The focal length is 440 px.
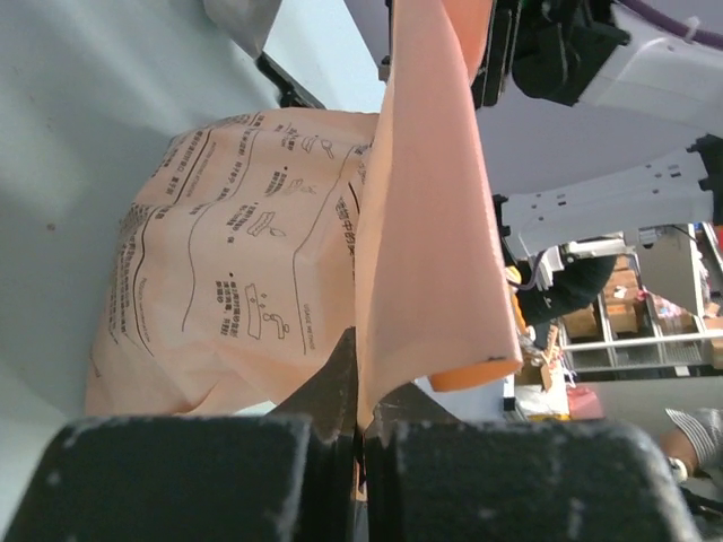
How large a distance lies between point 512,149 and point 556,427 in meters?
0.818

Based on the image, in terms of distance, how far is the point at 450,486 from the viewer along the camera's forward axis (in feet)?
0.102

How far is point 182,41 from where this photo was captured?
1.075ft

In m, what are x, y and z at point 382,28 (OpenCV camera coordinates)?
(0.027, -0.381, 0.680)

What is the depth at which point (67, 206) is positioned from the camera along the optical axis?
239 millimetres

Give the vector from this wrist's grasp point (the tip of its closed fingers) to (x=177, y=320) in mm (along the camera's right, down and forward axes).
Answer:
(-78, 2, 38)

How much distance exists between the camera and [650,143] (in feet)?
2.204

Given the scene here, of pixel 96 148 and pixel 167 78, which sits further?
pixel 167 78

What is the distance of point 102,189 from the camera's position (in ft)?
0.845

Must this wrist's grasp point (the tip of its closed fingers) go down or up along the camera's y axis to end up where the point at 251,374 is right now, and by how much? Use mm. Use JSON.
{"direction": "down", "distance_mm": 24}

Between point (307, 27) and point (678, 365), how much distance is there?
2.962 meters

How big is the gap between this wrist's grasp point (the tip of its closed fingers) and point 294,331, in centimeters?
3.7

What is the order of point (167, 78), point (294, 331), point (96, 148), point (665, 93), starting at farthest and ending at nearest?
1. point (665, 93)
2. point (167, 78)
3. point (96, 148)
4. point (294, 331)

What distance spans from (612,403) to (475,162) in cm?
292.6

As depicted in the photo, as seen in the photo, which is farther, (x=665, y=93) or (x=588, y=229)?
(x=588, y=229)

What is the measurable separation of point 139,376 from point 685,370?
3.149m

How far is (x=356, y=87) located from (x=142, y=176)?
1.187 ft

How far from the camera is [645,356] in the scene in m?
2.672

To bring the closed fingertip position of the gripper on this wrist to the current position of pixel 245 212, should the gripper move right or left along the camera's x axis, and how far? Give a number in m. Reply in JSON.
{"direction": "left", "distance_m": 0.050}

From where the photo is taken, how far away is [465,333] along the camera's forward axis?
0.225 feet

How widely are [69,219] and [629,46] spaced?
1.223ft

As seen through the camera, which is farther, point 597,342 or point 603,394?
point 597,342

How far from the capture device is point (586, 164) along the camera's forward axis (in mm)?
731

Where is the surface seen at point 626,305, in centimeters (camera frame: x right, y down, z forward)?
(166.8, 19.8, 279.7)

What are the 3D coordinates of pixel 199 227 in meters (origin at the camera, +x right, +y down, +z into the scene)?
(-0.071, -0.020, 0.189)

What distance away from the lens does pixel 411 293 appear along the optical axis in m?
0.077

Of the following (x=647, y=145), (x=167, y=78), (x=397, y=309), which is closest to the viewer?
(x=397, y=309)
